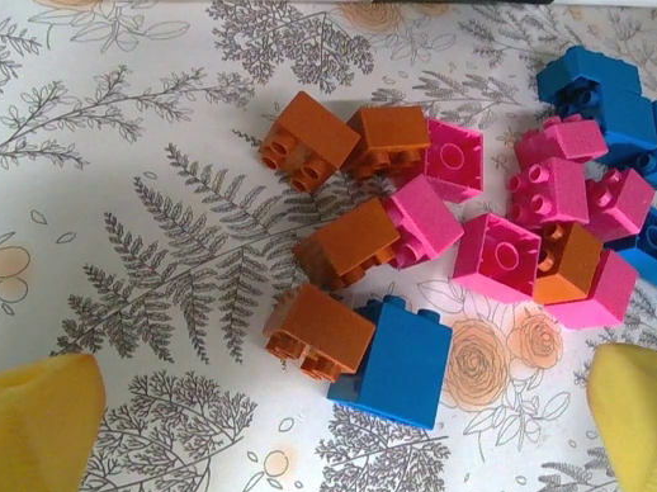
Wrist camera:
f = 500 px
<question>Knock the orange-brown brick near (310, 142) into the pink brick near (499, 252): which way does the pink brick near (499, 252) go on camera, left or right? Format: JSON</question>
<answer>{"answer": "right"}</answer>
<question>Which would a vertical shutter slit moving right-to-left across the frame expose first, the orange-brown brick near (310, 142) or the pink brick near (499, 252)? Format: JSON</question>
<answer>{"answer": "the pink brick"}</answer>
<question>If the photo is cropped starting at the upper edge, would the orange-brown brick near (310, 142) be removed before the blue brick near (397, 383)? Format: JSON</question>
<answer>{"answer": "yes"}</answer>
